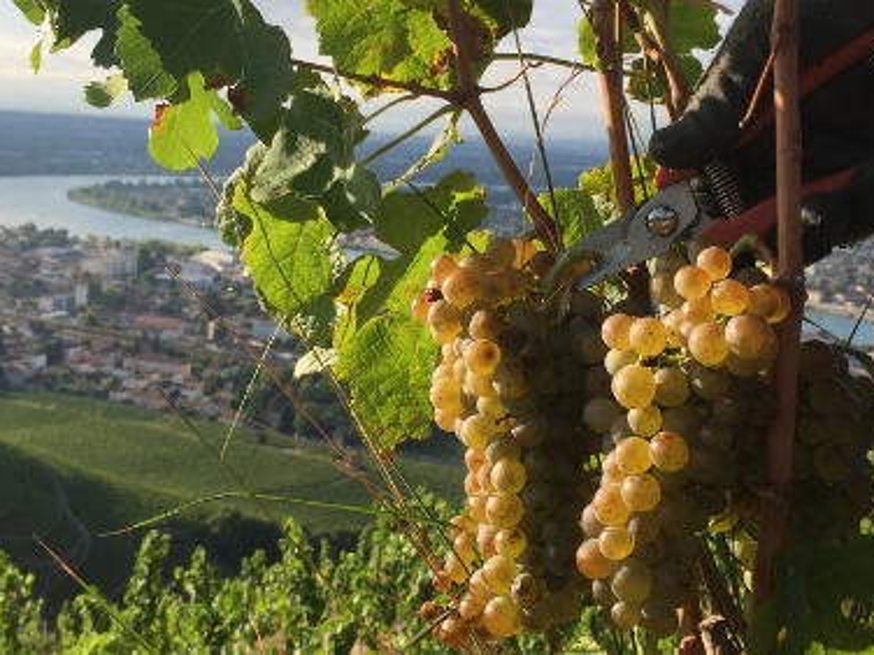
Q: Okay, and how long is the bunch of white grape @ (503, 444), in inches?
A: 6.8 inches, roughly.
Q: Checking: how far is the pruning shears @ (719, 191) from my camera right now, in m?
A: 0.595 metres or so.
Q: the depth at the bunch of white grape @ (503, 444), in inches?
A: 22.2 inches.
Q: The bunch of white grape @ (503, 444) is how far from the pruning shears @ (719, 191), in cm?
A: It comes to 15.6 centimetres.
